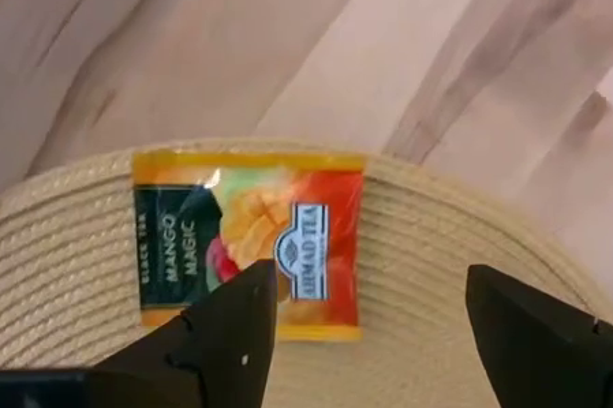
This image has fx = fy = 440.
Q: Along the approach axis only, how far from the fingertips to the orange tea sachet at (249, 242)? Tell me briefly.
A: 0.043 m in the pointing direction.
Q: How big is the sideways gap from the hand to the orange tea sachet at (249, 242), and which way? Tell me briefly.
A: About 0.041 m left, I think.
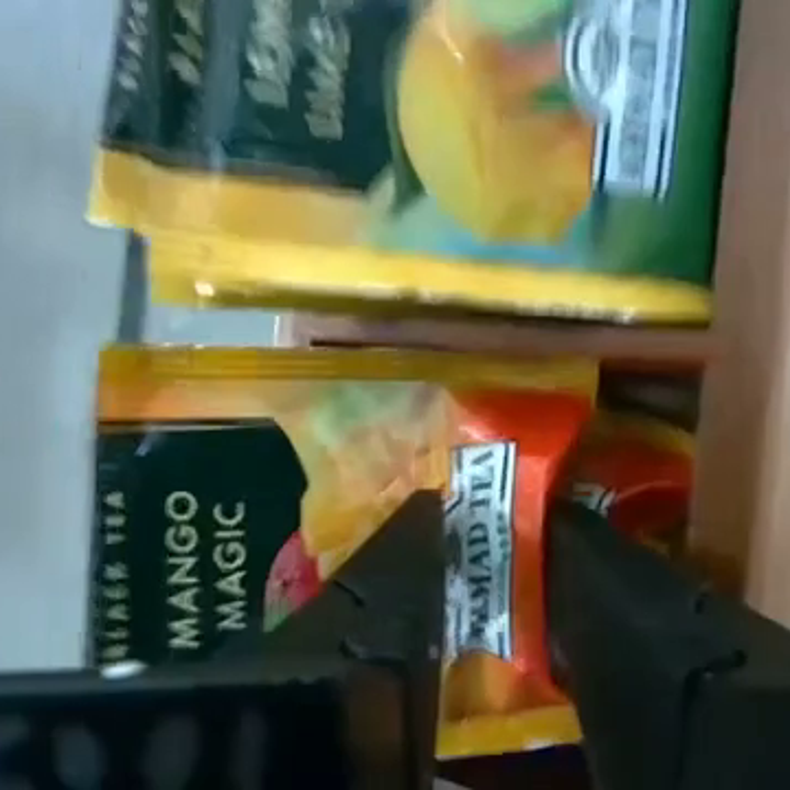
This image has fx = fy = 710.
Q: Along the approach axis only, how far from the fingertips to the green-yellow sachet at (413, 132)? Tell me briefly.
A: 0.025 m in the pointing direction.
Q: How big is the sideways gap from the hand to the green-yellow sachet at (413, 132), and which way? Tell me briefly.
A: About 0.014 m left, I think.
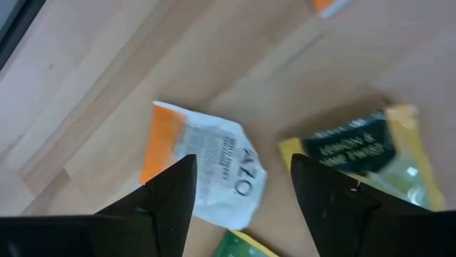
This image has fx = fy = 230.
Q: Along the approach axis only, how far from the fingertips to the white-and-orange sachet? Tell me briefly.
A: 0.028 m in the pointing direction.
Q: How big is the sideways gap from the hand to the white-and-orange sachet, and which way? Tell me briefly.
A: About 0.022 m left, I think.
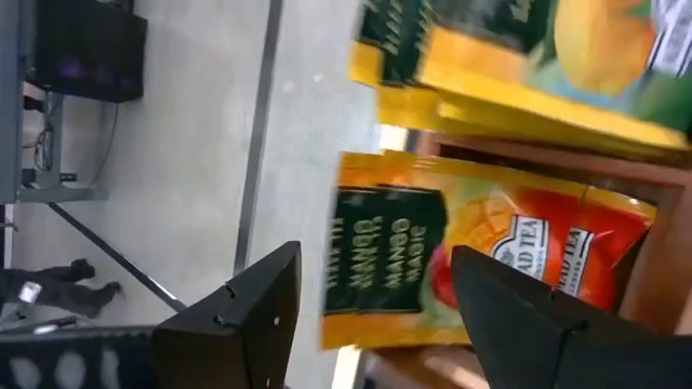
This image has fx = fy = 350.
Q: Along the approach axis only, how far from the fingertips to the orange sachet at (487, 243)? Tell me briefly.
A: 0.008 m in the pointing direction.
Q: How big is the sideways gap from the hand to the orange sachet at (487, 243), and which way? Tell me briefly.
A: About 0.036 m right, I think.
